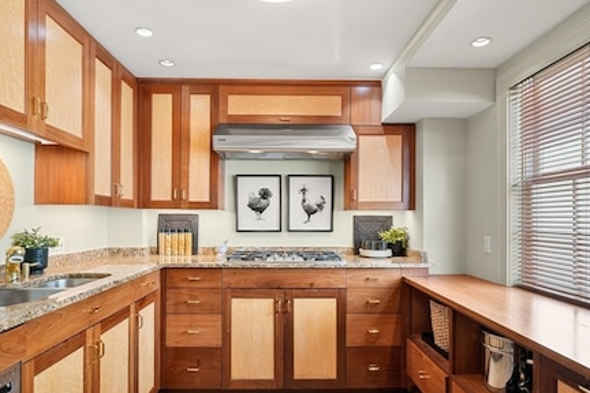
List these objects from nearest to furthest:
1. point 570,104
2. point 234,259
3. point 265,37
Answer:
point 570,104
point 265,37
point 234,259

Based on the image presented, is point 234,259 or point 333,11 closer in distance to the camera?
point 333,11

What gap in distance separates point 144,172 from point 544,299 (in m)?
2.90

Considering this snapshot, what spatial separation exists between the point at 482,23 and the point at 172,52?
1.93m

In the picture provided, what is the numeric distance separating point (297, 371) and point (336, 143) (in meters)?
1.72

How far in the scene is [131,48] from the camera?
2.64m

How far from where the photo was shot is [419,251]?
121 inches

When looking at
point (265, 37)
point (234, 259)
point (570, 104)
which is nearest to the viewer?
point (570, 104)

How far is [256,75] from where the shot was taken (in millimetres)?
3112

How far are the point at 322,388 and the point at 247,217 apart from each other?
1.54m

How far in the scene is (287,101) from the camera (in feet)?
10.4

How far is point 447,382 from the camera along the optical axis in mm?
2142

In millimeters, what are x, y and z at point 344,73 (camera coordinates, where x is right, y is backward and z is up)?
(383, -3050, 950)

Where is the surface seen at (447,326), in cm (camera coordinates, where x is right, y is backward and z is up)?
(93, -232, -80)

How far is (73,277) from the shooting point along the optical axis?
219 cm

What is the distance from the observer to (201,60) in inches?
111

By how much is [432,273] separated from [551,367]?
64.6 inches

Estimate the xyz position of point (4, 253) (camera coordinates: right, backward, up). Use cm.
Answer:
(-157, -205, -31)

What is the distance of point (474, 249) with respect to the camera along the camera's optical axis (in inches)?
115

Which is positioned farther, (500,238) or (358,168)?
(358,168)

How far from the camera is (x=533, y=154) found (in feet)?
7.83

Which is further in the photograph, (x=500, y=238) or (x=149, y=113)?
(x=149, y=113)

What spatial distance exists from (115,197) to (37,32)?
45.2 inches
